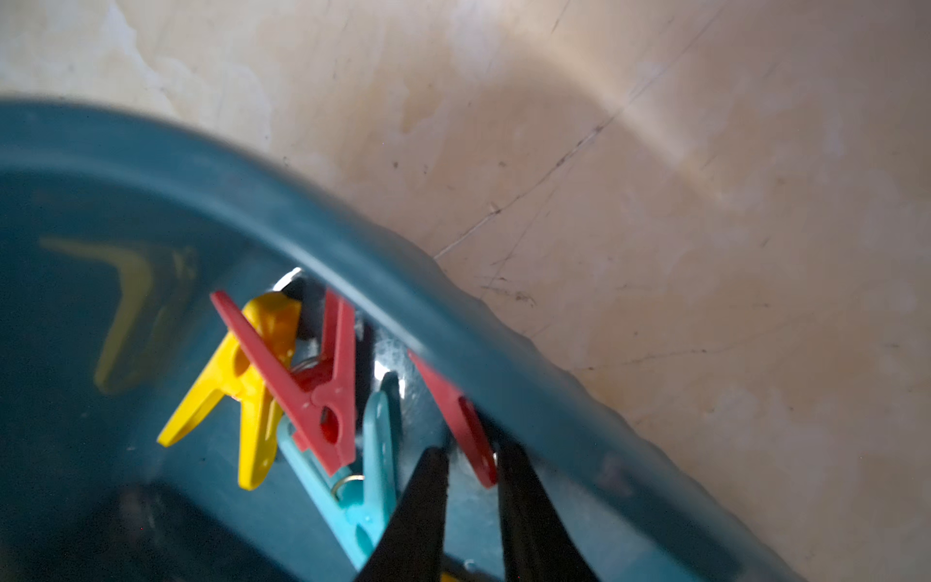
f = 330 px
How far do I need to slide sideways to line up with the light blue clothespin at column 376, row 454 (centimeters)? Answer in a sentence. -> In the left-right direction, the light blue clothespin at column 376, row 454 is displaced from the claw by 2.7 cm to the left.
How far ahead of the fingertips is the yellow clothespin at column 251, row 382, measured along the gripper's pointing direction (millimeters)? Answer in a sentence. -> Projected onto the approach axis, the distance from the fingertips to the yellow clothespin at column 251, row 382 comes to 6 mm.
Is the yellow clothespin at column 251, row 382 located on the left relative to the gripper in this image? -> Yes.
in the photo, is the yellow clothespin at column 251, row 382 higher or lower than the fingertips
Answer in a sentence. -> The yellow clothespin at column 251, row 382 is higher in the photo.
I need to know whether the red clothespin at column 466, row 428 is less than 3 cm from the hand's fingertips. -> Yes.
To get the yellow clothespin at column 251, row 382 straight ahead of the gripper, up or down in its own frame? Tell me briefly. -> You'd move up.
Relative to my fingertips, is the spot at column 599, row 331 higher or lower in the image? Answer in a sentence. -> The spot at column 599, row 331 is higher in the image.
